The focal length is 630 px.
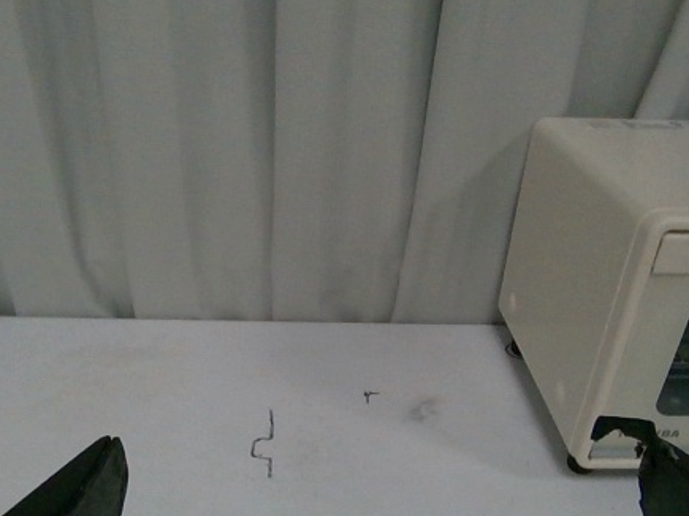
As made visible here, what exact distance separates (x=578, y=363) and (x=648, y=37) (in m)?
0.261

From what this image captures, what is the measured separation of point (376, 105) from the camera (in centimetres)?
50.3

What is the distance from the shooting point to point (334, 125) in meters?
0.511

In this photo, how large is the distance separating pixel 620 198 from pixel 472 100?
0.164 metres

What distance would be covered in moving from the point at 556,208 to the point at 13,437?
43.4 cm

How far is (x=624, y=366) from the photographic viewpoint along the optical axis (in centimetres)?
38.0

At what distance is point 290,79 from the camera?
488 millimetres

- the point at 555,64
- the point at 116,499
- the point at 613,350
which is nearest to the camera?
the point at 116,499

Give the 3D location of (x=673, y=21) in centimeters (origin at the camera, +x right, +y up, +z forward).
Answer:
(24.6, 17.6, 49.7)

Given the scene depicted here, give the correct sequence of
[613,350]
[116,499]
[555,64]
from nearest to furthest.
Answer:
[116,499], [613,350], [555,64]

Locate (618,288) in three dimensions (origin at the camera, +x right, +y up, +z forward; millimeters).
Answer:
(158, -18, 372)

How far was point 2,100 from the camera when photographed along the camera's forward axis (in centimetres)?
48.5

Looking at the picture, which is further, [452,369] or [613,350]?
[452,369]

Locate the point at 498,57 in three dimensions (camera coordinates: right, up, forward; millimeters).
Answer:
(114, 148, 488)

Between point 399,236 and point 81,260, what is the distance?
11.42 inches

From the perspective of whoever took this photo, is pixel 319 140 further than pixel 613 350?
Yes

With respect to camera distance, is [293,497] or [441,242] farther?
[441,242]

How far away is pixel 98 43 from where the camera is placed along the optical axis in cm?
47.0

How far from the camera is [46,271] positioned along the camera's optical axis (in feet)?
1.849

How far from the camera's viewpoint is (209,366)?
538mm

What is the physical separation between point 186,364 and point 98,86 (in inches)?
9.34

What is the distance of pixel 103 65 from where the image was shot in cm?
47.8

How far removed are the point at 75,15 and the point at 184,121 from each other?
10.8cm
